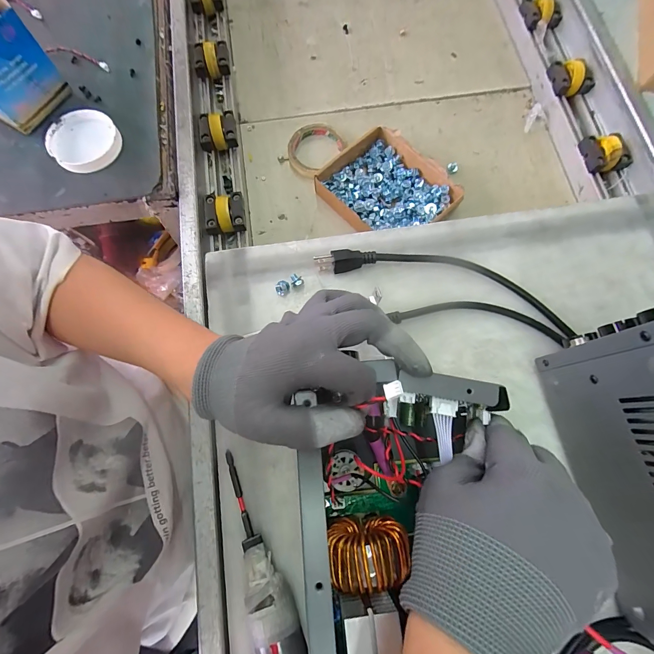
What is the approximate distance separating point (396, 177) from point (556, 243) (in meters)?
0.240

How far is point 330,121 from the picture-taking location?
0.572 meters

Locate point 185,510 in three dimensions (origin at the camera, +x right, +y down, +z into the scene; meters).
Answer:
(-0.154, 0.198, 0.368)

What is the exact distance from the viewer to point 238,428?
8.44 inches

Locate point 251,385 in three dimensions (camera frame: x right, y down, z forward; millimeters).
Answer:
(-45, 35, 205)

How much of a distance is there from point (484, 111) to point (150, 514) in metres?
0.733

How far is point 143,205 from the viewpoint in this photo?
43.9 cm

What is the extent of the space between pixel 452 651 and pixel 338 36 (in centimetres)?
82.2

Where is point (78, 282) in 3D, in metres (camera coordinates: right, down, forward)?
(-0.214, -0.038, 0.294)

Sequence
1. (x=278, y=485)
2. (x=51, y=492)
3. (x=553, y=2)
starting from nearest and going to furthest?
(x=51, y=492) → (x=278, y=485) → (x=553, y=2)

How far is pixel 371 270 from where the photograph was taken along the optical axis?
413mm

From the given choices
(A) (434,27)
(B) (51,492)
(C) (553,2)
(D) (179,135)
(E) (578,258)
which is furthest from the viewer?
(A) (434,27)

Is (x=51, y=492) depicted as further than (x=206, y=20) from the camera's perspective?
No

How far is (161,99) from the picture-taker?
47.9 centimetres

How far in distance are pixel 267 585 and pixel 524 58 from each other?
84.2cm

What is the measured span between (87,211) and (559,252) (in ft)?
1.956

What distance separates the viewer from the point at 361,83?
0.589 m

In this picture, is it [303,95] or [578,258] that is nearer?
[578,258]

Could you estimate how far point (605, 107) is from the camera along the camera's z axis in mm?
519

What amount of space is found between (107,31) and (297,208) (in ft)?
1.278

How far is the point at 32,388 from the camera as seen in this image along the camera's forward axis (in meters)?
0.245

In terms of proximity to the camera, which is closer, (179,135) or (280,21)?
(179,135)

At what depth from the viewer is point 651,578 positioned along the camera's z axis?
0.929 feet
